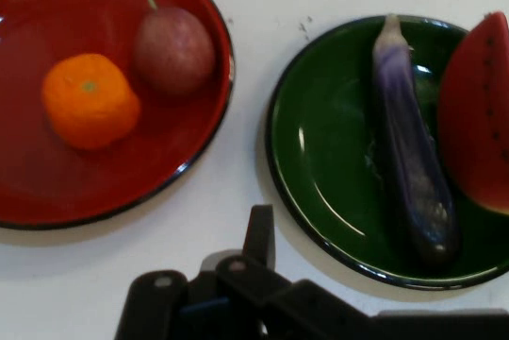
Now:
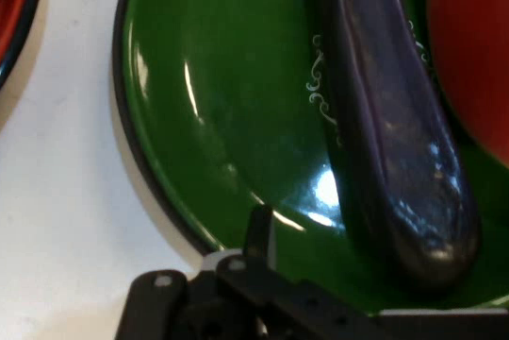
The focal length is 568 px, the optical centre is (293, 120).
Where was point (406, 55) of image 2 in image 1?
[423, 141]
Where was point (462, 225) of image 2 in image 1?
[451, 233]
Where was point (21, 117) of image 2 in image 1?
[208, 164]
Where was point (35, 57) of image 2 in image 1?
[216, 132]
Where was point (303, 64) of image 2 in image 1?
[363, 146]
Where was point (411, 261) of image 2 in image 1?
[423, 251]
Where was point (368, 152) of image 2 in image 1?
[400, 192]
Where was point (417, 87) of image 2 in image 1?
[428, 159]
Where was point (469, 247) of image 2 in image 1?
[455, 246]
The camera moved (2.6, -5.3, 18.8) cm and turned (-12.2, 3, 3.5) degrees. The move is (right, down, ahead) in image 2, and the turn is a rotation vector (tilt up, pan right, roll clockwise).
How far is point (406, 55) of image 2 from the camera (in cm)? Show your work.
Match in image 1: (423, 141)
Lens distortion: small
Corrected for the turn = (423, 141) rotated by (12.2, -3, -3.5) degrees = (391, 12)
Parallax in y = 12 − 55 = -43 px
Pixels from centre = 12 − 120 = -108 px
Depth = (focal length × move down − pixels from centre × move ahead) / parallax = (568 × (-5.3) − (-108) × 18.8) / (-43) = (-3010.4 − (-2030.4)) / (-43) = -980 / (-43) = 22.8 cm
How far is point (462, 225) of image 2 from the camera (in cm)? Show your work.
Match in image 1: (451, 233)
Lens distortion: small
Corrected for the turn = (451, 233) rotated by (12.2, -3, -3.5) degrees = (420, 101)
Parallax in y = 101 − 225 = -124 px
Pixels from centre = 101 − 120 = -19 px
Depth = (focal length × move down − pixels from centre × move ahead) / parallax = (568 × (-5.3) − (-19) × 18.8) / (-124) = (-3010.4 − (-357.2)) / (-124) = -2653.2 / (-124) = 21.4 cm
